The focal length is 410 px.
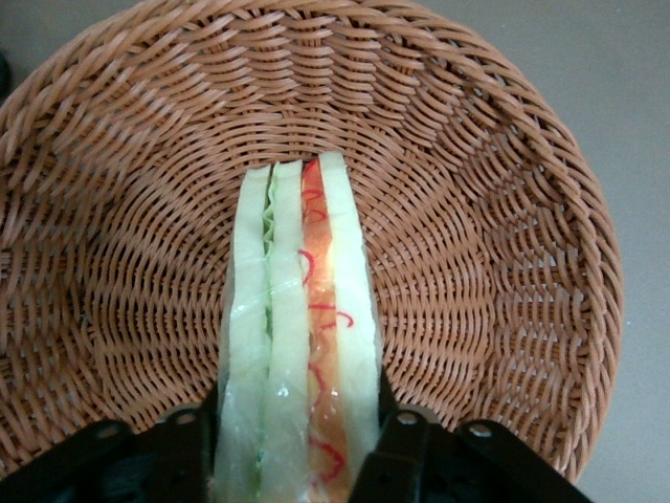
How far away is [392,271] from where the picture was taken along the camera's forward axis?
0.211m

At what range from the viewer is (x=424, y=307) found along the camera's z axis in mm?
212

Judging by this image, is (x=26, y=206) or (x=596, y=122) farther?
(x=596, y=122)

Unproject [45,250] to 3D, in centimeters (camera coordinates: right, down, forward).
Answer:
(-13.7, -0.3, 18.9)

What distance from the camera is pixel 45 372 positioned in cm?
19.4

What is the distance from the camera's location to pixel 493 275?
0.708 feet

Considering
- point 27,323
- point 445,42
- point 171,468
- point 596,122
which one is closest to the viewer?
point 171,468

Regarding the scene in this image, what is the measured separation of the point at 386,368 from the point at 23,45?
9.83 inches

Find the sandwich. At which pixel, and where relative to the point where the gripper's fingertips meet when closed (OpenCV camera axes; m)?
(298,305), offset (-0.001, -0.037, -0.031)

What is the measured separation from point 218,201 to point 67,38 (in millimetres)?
114

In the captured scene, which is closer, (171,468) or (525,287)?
(171,468)

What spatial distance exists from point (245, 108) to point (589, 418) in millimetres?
217

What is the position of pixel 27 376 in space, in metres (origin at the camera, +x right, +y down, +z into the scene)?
(-0.145, 0.056, 0.189)

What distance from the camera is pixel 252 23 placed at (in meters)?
0.165

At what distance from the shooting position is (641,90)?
22.8 cm

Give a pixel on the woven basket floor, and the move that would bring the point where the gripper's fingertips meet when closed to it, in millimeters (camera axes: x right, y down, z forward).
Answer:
(501, 211), offset (93, -75, 37)

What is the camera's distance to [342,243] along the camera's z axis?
147 millimetres

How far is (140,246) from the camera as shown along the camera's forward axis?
0.207 m
